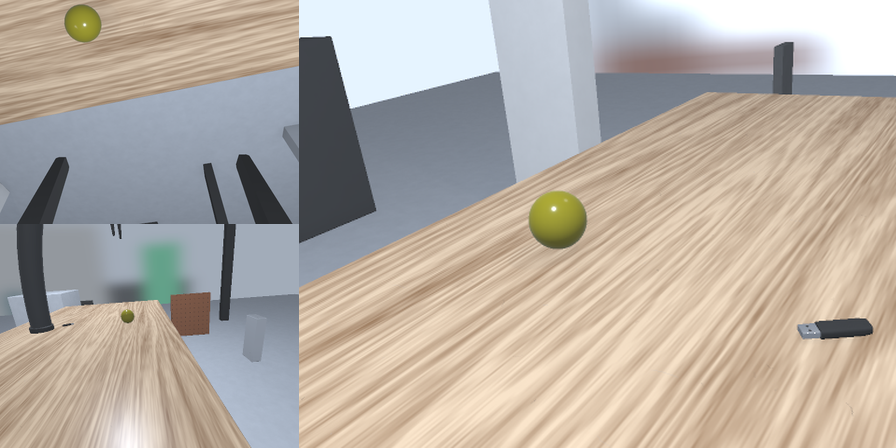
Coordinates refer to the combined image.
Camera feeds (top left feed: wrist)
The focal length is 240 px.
Judge whether pixel (90,169) lies more than 3 feet away from the camera.
(A) No (B) Yes
B
Which of these two is further from the camera: the ball at (82,23), pixel (195,26)?
(A) pixel (195,26) (B) the ball at (82,23)
A
Compute the depth of pixel (87,206) in camera coordinates.
(A) 9.5 feet (B) 2.9 feet (C) 6.4 feet (D) 4.3 feet
C
